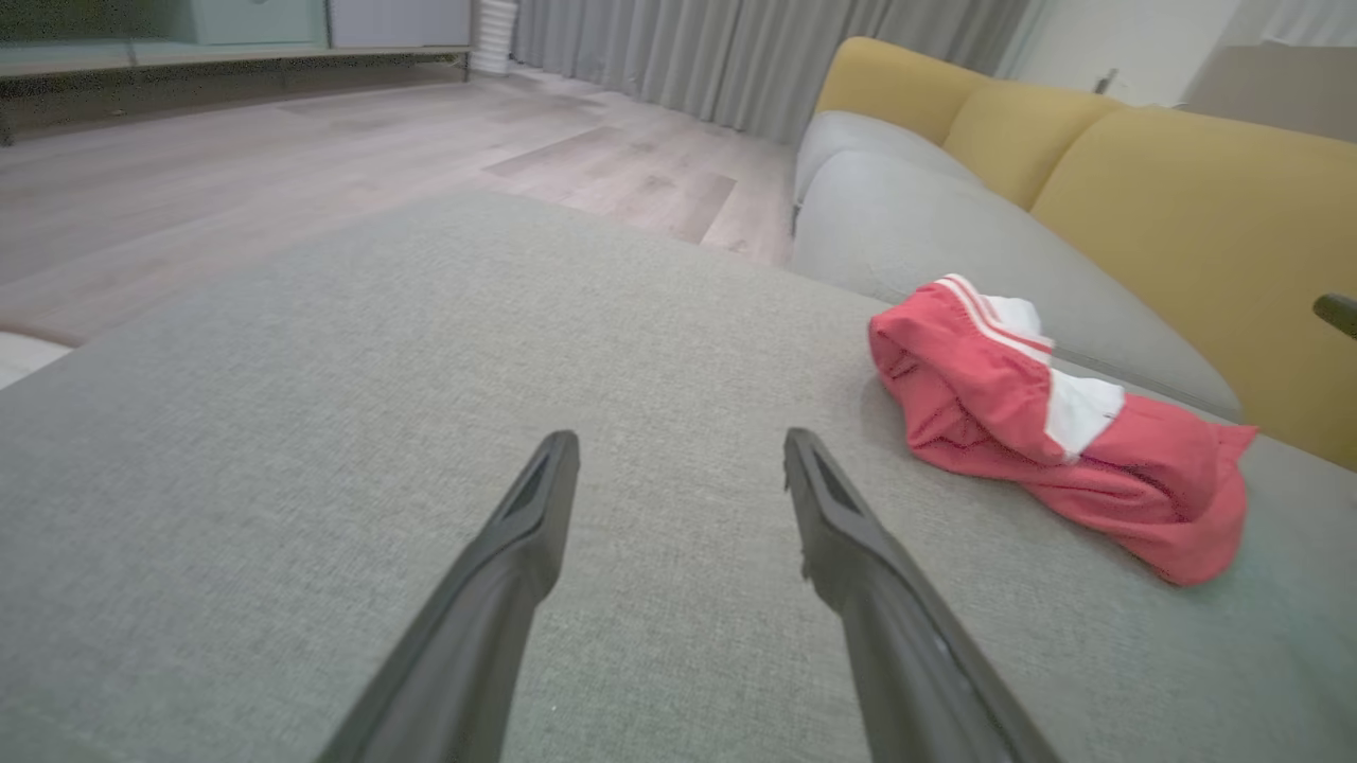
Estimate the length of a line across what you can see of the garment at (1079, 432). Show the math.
Real size ≈ 21.9 cm
Edges: (869, 328), (1245, 515)
Apparent size = sqrt((1245 - 869)^2 + (515 - 328)^2) = 420 px
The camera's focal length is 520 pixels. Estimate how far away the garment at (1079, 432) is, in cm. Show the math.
Distance from the camera = focal length * real size / apparent size = 520 * 21.9 / 420 = 27.1 cm
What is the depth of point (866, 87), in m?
2.478
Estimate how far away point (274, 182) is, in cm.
121.2
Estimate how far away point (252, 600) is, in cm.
16.1
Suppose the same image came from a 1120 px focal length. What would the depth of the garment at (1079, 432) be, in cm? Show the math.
Distance from the camera = focal length * real size / apparent size = 1120 * 21.9 / 420 = 58.4 cm
